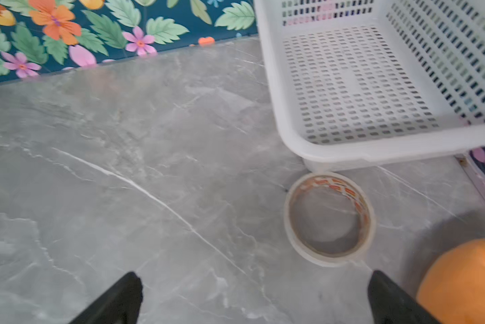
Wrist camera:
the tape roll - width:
3.6 inches
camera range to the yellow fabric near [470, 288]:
6.7 inches
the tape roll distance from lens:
10.2 inches
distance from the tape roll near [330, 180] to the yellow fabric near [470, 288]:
5.3 inches
